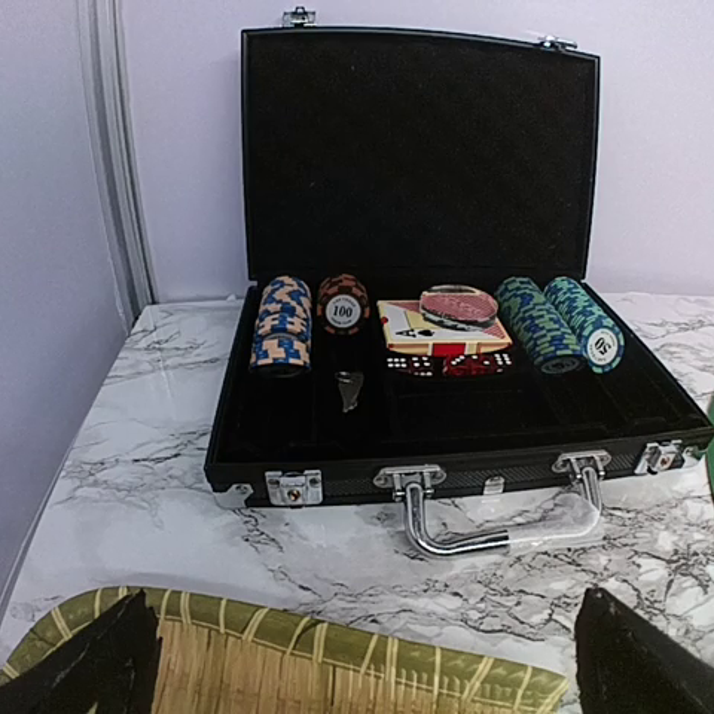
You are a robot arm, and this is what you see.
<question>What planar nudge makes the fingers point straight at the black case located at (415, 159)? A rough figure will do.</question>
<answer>Correction is 4 centimeters right and 8 centimeters up.</answer>
